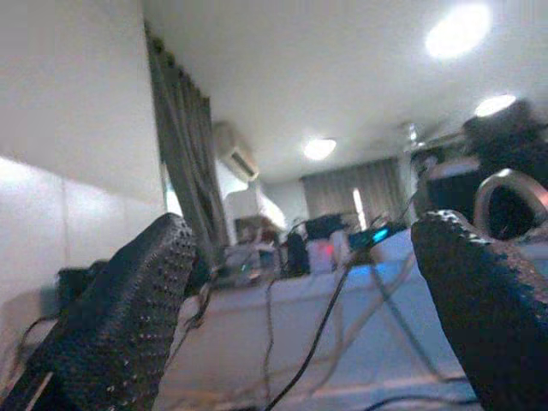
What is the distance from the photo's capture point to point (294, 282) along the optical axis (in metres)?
0.587

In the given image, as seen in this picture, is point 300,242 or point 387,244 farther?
point 300,242

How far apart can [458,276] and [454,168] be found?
0.741 metres

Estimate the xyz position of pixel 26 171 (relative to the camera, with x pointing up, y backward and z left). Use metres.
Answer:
(0.079, -0.802, 0.588)

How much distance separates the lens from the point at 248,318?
1.968 feet

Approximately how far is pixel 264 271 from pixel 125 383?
533mm

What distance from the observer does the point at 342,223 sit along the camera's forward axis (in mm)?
648

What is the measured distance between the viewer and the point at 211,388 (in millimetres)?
596

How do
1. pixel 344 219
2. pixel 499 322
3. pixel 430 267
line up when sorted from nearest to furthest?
pixel 499 322 → pixel 430 267 → pixel 344 219

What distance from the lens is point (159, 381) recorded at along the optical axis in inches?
2.89

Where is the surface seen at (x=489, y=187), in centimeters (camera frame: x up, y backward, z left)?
(2.4, -47.9, -29.7)

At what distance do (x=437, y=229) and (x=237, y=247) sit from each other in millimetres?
1008

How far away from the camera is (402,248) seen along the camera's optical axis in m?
0.547

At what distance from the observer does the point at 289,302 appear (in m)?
0.587

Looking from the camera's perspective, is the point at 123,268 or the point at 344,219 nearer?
the point at 123,268

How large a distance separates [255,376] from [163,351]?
22.40 inches

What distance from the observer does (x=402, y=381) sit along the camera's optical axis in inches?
21.52

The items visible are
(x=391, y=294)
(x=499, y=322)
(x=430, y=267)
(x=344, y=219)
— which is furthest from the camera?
(x=344, y=219)

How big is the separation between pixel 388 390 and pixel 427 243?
0.557 m

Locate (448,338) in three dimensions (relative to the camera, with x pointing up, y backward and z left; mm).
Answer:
(-31, -80, -40)

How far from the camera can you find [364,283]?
564 millimetres

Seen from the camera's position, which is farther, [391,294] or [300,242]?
[300,242]

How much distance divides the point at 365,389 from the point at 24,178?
2.780ft
